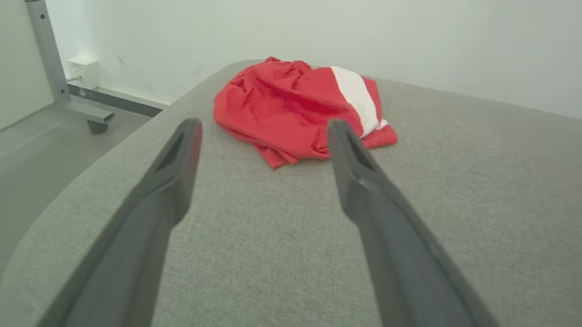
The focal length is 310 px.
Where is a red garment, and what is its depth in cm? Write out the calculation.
Location: (280, 101)
Edge pixels: (219, 125), (377, 90)
Apparent span = sqrt((377 - 219)^2 + (125 - 90)^2) = 162 px
Actual span: about 19.6 cm
Distance from the camera = focal length * actual span / apparent span = 310 * 19.6 / 162 = 37.5 cm
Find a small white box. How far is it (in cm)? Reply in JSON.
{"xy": [85, 69], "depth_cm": 95.4}
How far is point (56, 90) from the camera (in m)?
0.901
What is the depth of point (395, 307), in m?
0.061
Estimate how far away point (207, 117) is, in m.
0.396
